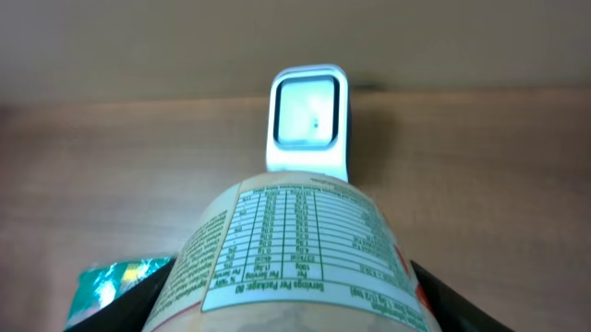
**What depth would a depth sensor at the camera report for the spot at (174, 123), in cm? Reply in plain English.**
About 48.7 cm.

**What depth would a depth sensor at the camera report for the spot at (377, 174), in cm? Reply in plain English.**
About 34.7 cm.

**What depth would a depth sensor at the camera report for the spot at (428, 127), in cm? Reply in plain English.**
About 35.8 cm.

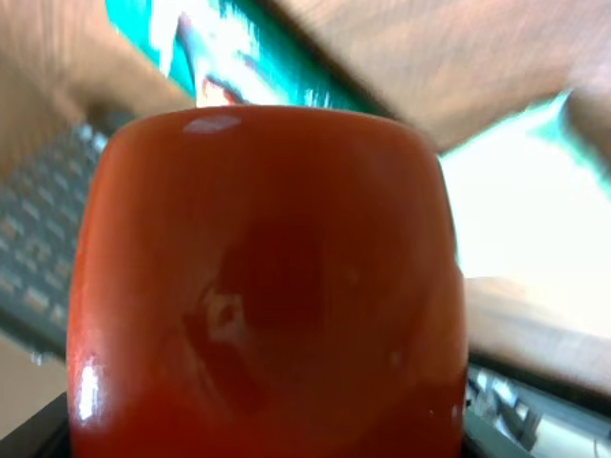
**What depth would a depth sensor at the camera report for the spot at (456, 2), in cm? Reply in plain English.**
About 16.8 cm.

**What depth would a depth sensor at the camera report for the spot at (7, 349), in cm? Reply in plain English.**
About 78.6 cm.

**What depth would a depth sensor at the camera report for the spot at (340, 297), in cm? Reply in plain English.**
About 6.1 cm.

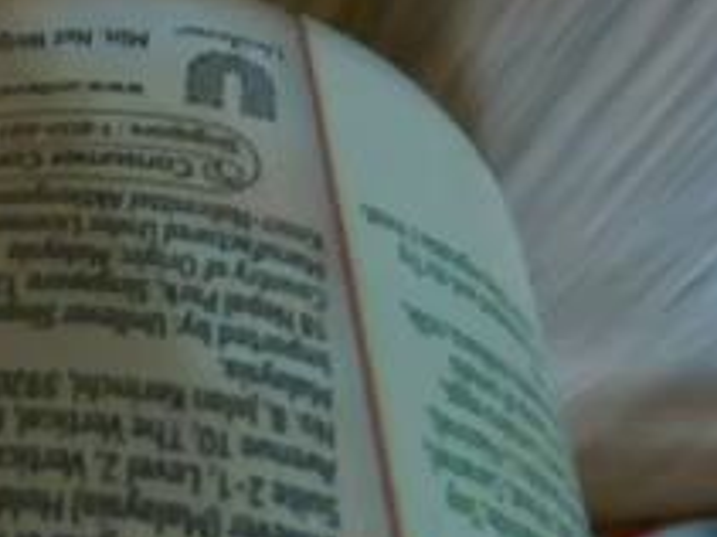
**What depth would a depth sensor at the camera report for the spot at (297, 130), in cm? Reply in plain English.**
About 7.5 cm.

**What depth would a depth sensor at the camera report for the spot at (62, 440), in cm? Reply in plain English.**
About 5.2 cm.

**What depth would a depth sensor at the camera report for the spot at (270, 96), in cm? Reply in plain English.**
About 7.6 cm.

